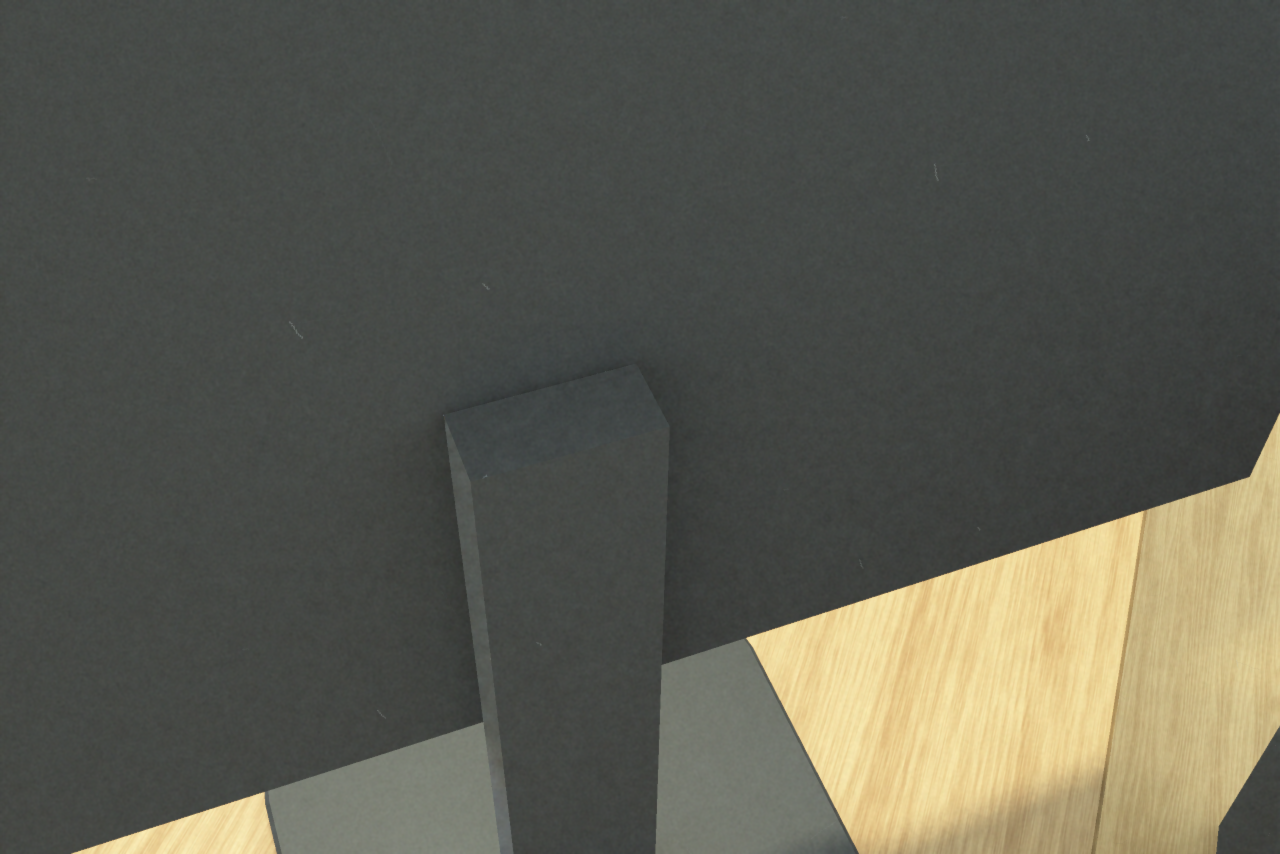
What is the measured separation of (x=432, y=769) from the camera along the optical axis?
636 mm

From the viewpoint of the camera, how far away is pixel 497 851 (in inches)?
24.08

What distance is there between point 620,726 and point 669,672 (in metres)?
0.165

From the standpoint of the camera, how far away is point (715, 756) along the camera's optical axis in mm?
641

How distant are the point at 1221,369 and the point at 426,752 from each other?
0.351 m

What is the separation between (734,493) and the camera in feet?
1.580

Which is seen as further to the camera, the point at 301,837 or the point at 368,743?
the point at 301,837

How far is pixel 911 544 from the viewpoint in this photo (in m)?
0.543

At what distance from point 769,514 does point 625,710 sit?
8.0 cm

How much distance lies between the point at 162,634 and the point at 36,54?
18.9 cm

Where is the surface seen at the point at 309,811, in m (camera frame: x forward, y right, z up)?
(0.623, -0.136, -0.158)

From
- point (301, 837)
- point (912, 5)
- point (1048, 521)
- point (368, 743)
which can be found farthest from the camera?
point (301, 837)

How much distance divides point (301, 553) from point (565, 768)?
13.6cm

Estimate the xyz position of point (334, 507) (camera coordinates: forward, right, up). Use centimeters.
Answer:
(41.8, -8.4, -2.2)

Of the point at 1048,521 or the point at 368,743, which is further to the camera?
the point at 1048,521

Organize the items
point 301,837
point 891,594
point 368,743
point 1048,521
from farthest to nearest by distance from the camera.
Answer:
point 891,594
point 301,837
point 1048,521
point 368,743

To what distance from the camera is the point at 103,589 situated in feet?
1.336

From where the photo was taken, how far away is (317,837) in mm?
615

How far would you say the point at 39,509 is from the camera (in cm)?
37.9

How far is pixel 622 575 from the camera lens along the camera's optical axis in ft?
1.456

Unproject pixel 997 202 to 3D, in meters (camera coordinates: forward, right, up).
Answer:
(0.428, 0.101, 0.063)

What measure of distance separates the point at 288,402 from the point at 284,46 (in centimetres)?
10.2

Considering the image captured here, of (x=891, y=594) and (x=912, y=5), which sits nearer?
(x=912, y=5)
